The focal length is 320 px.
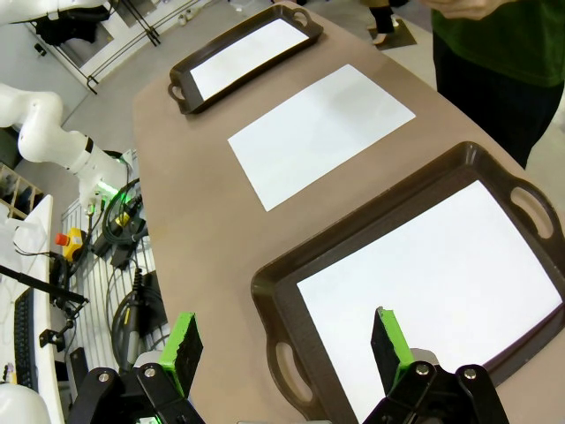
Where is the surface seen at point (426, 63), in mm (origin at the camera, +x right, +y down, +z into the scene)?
(886, -978, 1670)

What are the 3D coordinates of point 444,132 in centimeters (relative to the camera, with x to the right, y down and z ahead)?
(25.6, -14.0, 45.1)

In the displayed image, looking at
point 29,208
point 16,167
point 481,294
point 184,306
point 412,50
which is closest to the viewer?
point 481,294

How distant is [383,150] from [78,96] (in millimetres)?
5009

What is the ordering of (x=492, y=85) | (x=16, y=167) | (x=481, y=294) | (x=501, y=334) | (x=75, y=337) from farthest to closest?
1. (x=16, y=167)
2. (x=75, y=337)
3. (x=492, y=85)
4. (x=481, y=294)
5. (x=501, y=334)

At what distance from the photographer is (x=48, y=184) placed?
306.0 cm

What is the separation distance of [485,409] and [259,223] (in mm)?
451

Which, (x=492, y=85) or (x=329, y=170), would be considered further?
(x=492, y=85)

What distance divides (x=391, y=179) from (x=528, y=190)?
8.03 inches

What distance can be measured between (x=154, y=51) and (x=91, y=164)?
11.625 feet

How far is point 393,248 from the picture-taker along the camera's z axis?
0.398 m

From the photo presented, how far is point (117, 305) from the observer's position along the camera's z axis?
731 millimetres

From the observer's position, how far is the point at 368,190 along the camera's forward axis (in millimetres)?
458

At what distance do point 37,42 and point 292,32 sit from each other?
457.6 cm

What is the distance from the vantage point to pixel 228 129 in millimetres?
641

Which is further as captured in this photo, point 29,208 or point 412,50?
point 29,208

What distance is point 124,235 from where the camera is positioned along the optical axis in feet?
2.638

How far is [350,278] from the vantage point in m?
0.403

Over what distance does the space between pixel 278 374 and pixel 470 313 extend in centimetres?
24.4

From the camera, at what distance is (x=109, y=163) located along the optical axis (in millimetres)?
865

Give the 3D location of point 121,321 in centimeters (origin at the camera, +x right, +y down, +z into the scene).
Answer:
(-39.6, 24.6, 68.1)

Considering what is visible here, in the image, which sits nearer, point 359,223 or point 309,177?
point 359,223

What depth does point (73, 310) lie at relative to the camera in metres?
0.767
